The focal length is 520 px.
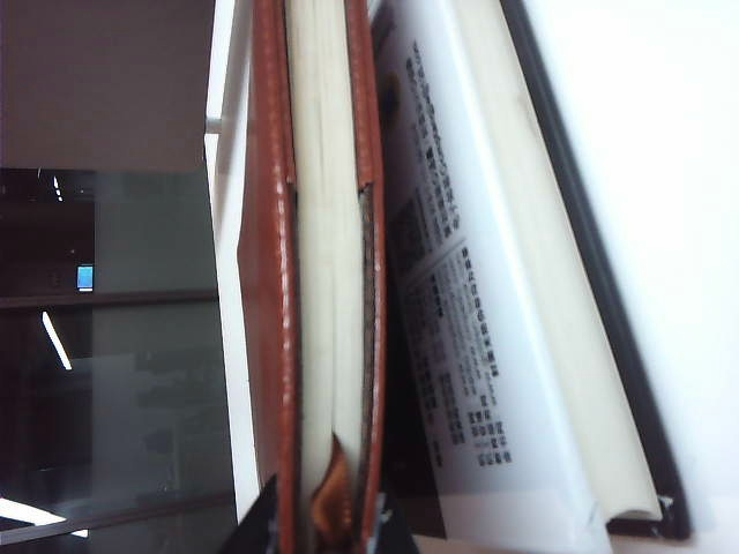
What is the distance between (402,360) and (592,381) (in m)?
0.063

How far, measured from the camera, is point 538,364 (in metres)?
0.099

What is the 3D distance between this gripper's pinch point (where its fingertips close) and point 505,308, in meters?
0.048

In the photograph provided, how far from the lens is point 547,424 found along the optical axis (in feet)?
0.319

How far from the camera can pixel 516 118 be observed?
0.121 meters

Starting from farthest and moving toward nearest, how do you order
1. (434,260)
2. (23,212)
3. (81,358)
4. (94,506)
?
1. (23,212)
2. (81,358)
3. (94,506)
4. (434,260)

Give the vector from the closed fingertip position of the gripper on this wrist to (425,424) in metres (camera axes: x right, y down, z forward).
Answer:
(0.022, 0.003, 0.046)

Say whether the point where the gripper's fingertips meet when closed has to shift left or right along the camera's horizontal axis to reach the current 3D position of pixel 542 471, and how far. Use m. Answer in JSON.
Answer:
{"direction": "right", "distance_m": 0.040}

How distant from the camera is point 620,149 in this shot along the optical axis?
0.108 m

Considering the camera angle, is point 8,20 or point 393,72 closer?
point 393,72

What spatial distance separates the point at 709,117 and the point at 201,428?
9.408ft

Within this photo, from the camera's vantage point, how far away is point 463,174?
0.120m

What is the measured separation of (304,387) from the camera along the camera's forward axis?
8.5 cm

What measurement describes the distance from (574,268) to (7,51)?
64.6cm

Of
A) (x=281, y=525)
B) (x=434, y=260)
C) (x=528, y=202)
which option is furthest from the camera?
(x=434, y=260)

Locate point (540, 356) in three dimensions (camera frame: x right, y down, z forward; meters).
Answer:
(0.031, 0.015, 0.099)

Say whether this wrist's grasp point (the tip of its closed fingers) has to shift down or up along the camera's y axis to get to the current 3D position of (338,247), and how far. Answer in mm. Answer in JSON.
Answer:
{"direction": "up", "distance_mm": 42}

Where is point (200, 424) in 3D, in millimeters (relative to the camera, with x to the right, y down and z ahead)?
(-896, 758, 2686)

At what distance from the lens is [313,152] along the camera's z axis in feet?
0.299

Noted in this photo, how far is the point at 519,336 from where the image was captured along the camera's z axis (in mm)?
104

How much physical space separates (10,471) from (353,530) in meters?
2.959

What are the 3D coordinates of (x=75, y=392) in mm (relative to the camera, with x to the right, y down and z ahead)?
(-1472, 576, 2585)

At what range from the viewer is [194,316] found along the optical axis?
2904 mm

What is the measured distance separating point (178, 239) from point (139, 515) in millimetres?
1462

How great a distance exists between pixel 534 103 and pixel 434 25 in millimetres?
31

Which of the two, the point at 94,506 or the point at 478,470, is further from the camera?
the point at 94,506

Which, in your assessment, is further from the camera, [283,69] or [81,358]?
[81,358]
